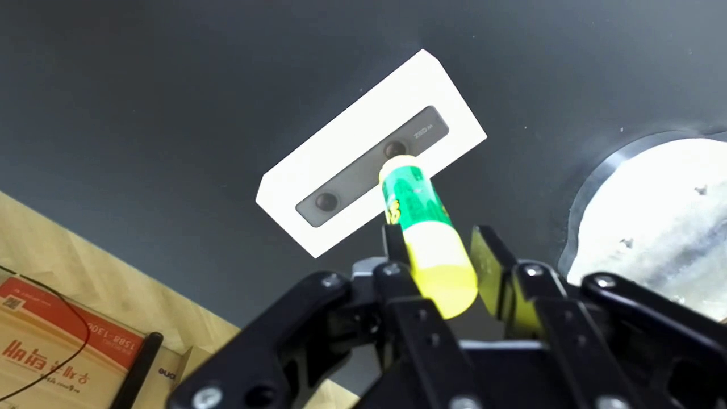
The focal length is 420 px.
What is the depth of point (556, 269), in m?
0.401
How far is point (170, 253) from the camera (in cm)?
36.0
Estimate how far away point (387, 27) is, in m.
0.289
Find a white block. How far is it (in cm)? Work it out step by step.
Position in the image: (346, 141)
Endpoints: (274, 220), (458, 90)
Size in pixels = √((458 - 274)² + (220 - 90)²) = 225 px
True size ≈ 15.3 cm
Distance from the camera = focal length × true size / size in pixels = 420 × 15.3 / 225 = 28.6 cm
